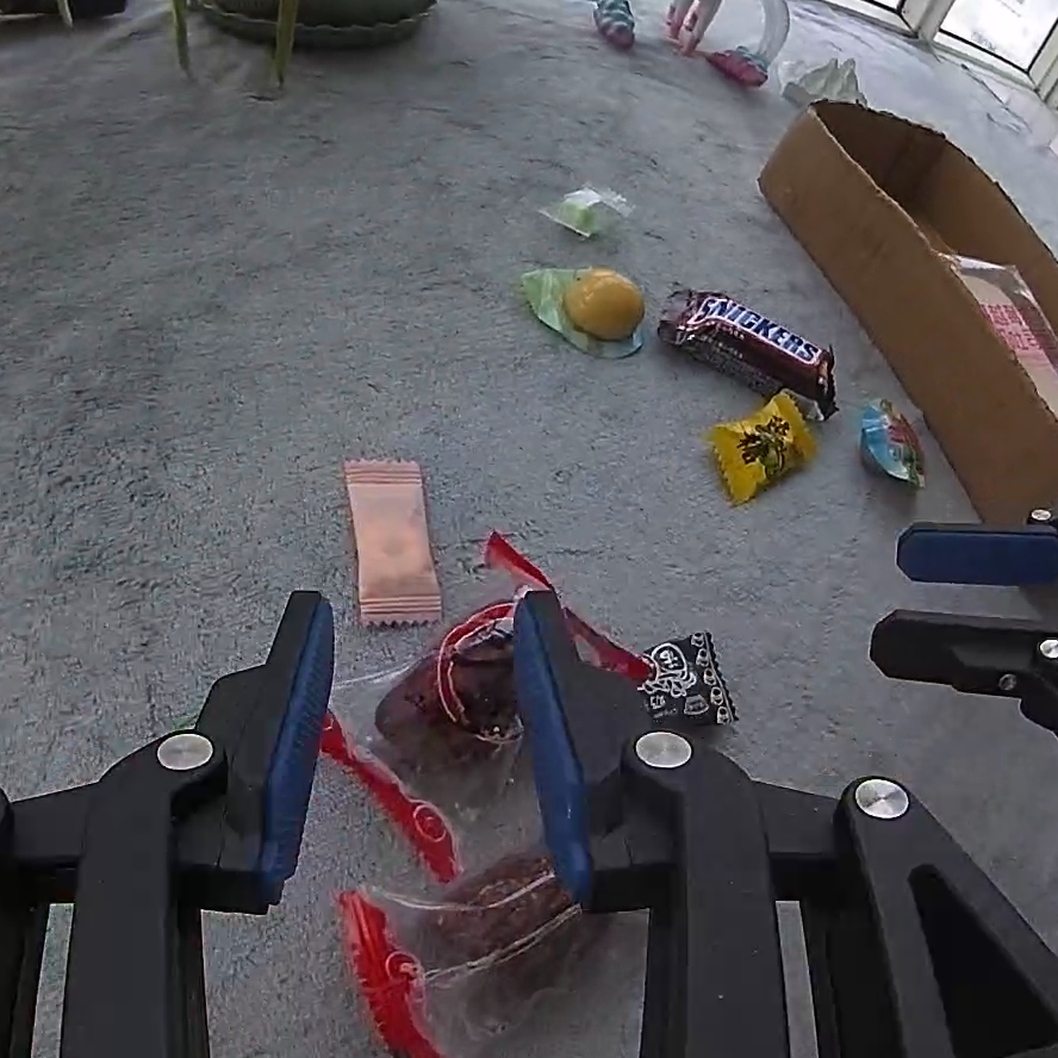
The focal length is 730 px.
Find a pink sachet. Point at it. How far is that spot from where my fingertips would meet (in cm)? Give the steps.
Where the fingertips would meet: pixel (422, 614), depth ≈ 13.1 cm
Pink sachet: pixel (387, 489), depth ≈ 21.0 cm
Ahead = object depth - fingertip depth = 21.0 - 13.1 = 7.9 cm
Right of the fingertips ≈ -1.0 cm
Down from the fingertips ≈ -1.6 cm
Total distance = √(ahead² + right² + down²) = √(7.9² + (-1.0)² + (-1.6)²) = 8.1 cm
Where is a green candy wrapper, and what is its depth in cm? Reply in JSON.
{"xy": [546, 285], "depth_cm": 26.9}
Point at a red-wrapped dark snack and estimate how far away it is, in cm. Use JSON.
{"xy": [453, 968], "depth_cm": 12.1}
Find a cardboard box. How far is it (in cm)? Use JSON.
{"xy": [877, 193], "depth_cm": 27.7}
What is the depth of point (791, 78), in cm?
47.0
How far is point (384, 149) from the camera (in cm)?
31.2
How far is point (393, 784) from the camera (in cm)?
16.0
